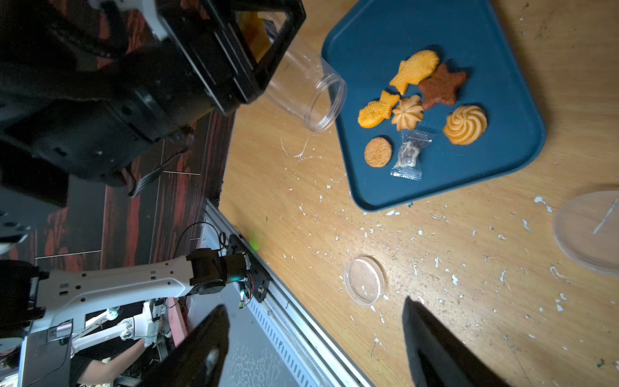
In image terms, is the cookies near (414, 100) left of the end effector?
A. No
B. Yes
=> A
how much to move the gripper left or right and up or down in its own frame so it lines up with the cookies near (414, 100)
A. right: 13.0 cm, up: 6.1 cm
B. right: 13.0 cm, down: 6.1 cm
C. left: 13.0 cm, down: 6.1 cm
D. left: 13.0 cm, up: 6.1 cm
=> A
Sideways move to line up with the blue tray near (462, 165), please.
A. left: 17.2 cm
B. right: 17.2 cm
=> B
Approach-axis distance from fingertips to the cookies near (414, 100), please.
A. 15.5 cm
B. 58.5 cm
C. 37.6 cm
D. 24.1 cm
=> D
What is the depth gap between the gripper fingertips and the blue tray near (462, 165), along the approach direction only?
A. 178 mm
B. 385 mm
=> A
